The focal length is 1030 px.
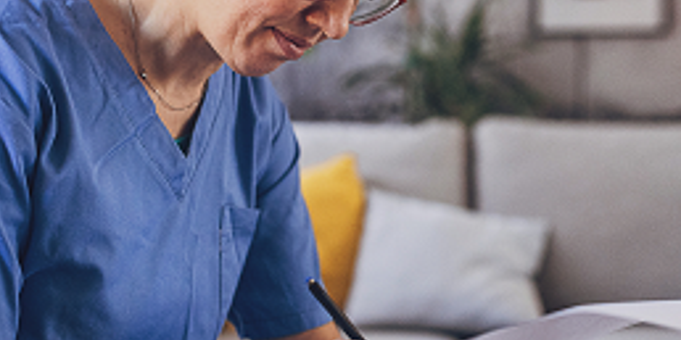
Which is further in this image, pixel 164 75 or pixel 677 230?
pixel 677 230

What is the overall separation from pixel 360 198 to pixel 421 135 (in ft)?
1.03

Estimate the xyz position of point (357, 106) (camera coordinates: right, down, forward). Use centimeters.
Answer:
(5, -20, 322)

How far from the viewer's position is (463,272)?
2284mm

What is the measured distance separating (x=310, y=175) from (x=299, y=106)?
3.00ft

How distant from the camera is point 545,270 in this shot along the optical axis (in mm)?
2538

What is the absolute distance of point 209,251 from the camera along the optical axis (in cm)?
99

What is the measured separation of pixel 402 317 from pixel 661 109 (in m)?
1.30

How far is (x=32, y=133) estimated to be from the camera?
81 centimetres

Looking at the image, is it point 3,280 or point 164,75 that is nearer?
point 3,280

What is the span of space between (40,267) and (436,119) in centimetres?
214

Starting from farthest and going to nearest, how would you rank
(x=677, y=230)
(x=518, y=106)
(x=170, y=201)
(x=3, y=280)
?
1. (x=518, y=106)
2. (x=677, y=230)
3. (x=170, y=201)
4. (x=3, y=280)

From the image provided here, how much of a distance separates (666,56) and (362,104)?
0.91 meters

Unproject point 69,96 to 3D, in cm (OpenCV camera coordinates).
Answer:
(-23, -6, 87)

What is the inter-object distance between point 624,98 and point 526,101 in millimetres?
309

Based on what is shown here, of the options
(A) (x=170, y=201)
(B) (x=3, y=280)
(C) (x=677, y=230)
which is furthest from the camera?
(C) (x=677, y=230)

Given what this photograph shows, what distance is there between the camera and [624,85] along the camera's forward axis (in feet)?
10.4

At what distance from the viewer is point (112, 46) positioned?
3.03ft

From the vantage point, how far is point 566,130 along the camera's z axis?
8.61 ft

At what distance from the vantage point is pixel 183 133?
102 cm

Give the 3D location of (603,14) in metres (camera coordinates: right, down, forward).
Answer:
(0.77, -0.46, 3.13)

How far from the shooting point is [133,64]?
0.97 metres

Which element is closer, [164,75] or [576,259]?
[164,75]
